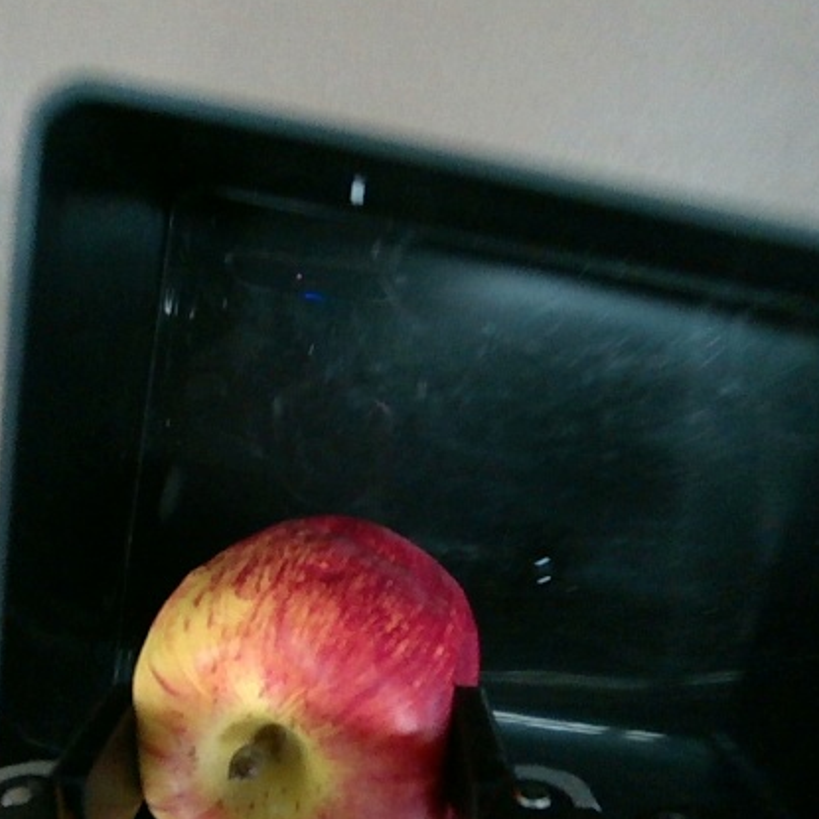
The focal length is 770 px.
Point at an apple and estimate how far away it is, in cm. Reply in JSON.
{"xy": [300, 666], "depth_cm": 12.7}
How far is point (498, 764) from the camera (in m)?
0.125
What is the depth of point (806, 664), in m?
0.293
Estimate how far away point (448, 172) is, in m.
0.162
